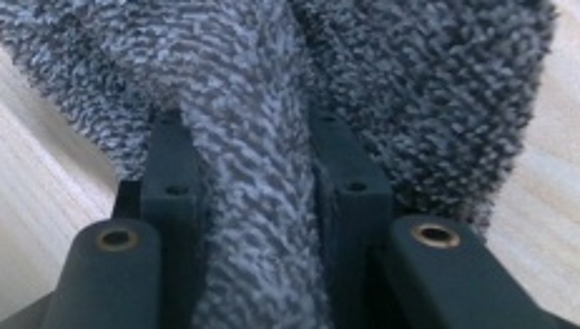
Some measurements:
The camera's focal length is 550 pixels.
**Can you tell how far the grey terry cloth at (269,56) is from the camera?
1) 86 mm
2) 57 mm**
1)

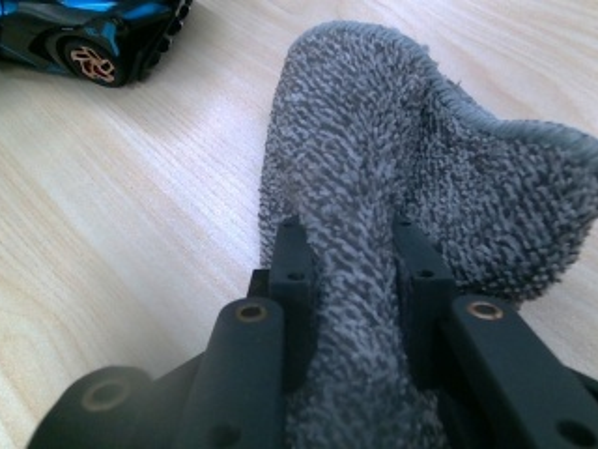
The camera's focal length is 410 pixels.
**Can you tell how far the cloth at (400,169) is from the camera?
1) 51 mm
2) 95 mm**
2)

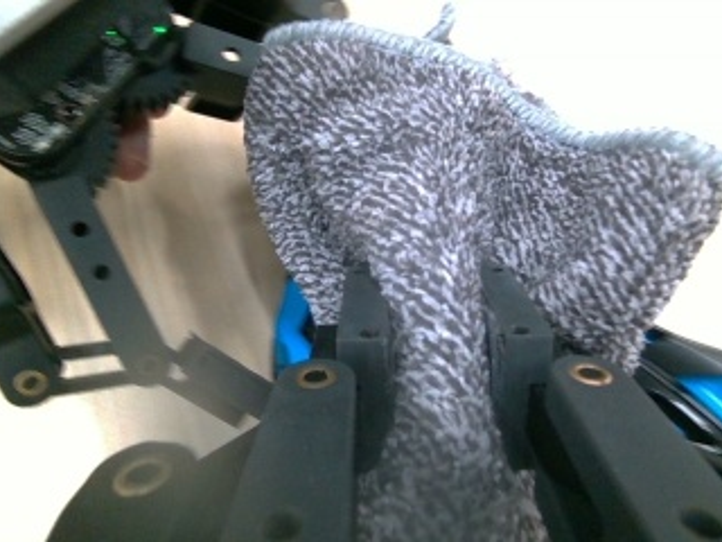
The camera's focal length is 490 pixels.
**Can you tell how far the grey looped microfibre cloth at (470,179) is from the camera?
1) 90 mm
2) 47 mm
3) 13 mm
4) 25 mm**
1)

